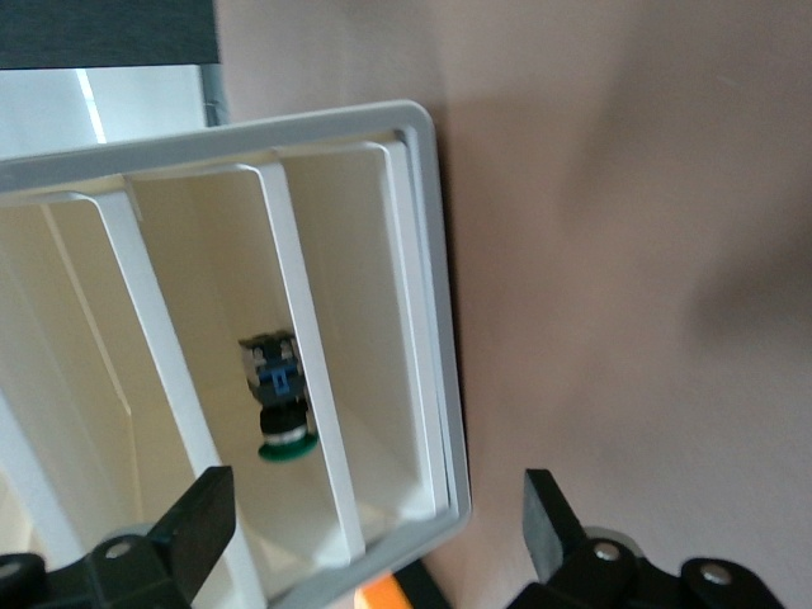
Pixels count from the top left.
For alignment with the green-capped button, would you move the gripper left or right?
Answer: left
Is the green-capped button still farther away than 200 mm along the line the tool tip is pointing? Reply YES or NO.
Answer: NO
